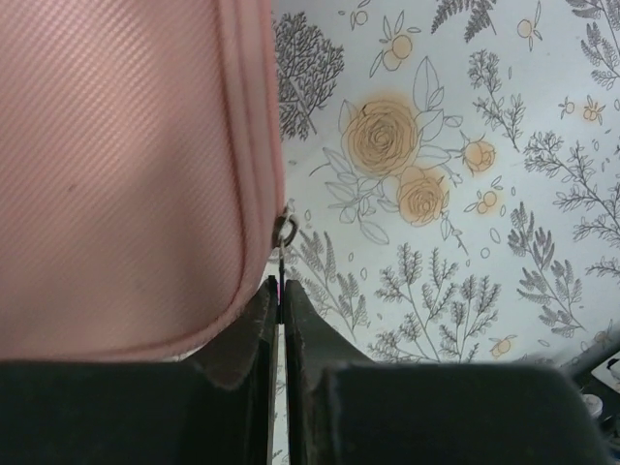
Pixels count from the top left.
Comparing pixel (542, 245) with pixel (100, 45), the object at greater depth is pixel (542, 245).
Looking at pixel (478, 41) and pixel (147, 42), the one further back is pixel (478, 41).
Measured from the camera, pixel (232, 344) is 8.7cm away.
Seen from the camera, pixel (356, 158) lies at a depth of 21.6cm.
